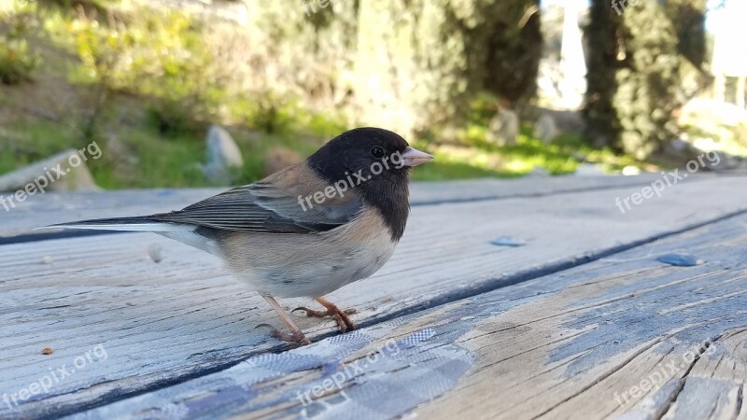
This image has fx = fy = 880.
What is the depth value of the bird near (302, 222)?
Its depth is about 32 centimetres.
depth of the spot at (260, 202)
Its depth is about 34 centimetres.
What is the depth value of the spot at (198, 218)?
It's about 33 centimetres away.
